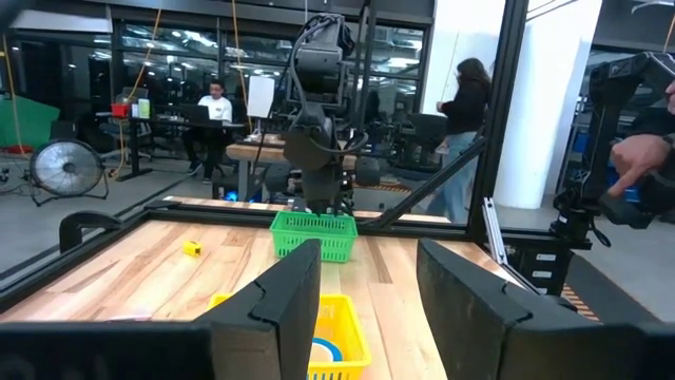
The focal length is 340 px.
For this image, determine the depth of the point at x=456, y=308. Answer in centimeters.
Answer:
7.8 cm
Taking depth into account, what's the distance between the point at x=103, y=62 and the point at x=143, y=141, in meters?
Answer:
1.182 m
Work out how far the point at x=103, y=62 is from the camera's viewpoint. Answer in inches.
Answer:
175.7 in
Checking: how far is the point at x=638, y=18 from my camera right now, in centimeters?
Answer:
439.1 cm
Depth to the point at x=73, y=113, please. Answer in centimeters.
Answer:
445.9 cm
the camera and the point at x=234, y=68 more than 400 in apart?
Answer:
No
